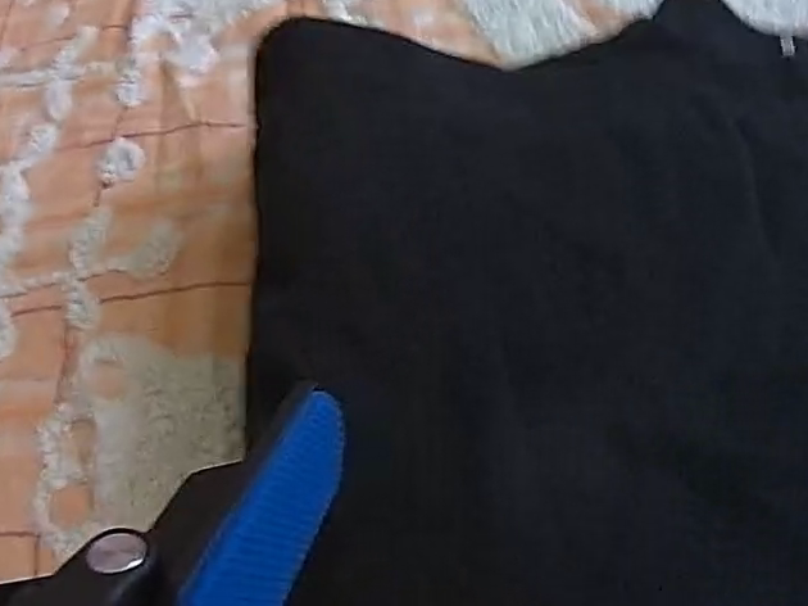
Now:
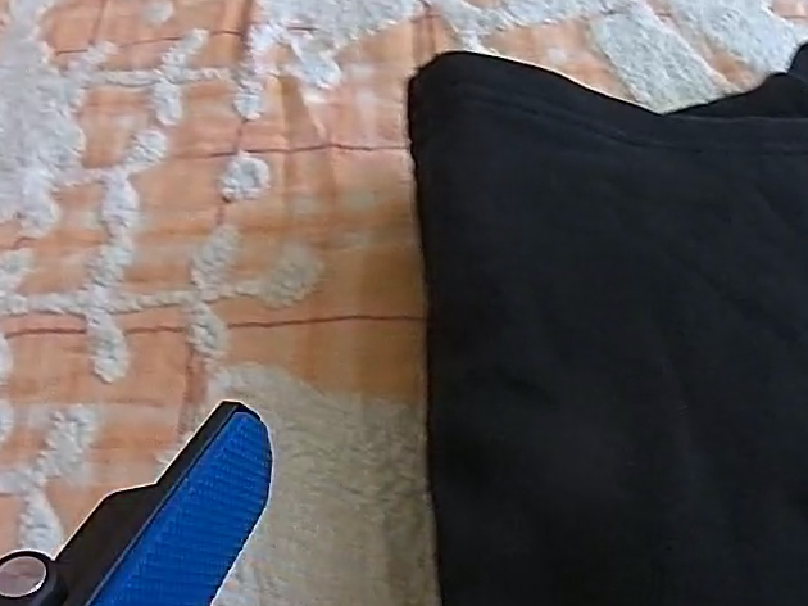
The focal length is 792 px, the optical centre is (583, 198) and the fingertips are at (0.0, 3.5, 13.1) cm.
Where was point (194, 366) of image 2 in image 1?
[69, 340]
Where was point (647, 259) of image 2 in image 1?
[472, 207]
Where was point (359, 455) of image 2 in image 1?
[211, 415]
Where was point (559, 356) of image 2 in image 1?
[387, 307]
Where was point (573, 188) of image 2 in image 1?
[400, 143]
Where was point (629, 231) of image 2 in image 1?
[453, 182]
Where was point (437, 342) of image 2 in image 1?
[262, 299]
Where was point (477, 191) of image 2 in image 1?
[310, 151]
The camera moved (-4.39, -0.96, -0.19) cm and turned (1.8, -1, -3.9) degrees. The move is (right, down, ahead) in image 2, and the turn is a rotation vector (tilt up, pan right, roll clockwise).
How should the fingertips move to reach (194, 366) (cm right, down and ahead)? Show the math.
Match in image 1: (69, 340)
Lens distortion: too large to triangulate
Depth by eye: about 20.8 cm
Right of the camera: about -11.4 cm
Down from the camera: about 4.9 cm
Offset = (right, down, depth) - fingertips = (-11.4, 4.9, 20.8) - (0.0, 3.5, 13.1) = (-11.4, 1.4, 7.7) cm
Would the fingertips close on that exact spot? no
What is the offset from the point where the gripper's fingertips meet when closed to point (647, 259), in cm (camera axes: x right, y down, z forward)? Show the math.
Match in image 1: (472, 207)
Lens distortion: small
With the camera's turn undone = (472, 207) rotated by (-1.8, 1, 3.9) degrees = (485, 225)
Parallax in x = 485 - 647 = -162 px
Pixels from centre = 485 - 583 = -98 px
Depth = (focal length * move right - pixels from centre * move ahead) / parallax = (792 * (-4.39) - (-98) * (-0.19)) / (-162) = (-3476.88 - 18.62) / (-162) = -3495.5 / (-162) = 21.6 cm
Right of the camera = (x - centre x) * depth / focal length = (647 - 583) * 21.6 / 792 = 1.7 cm
Down from the camera = (y - centre y) * depth / focal length = (259 - 198) * 21.6 / 792 = 1.7 cm
Offset = (right, down, depth) - fingertips = (1.7, 1.7, 21.6) - (0.0, 3.5, 13.1) = (1.7, -1.8, 8.5) cm
Would the fingertips close on that exact spot? no
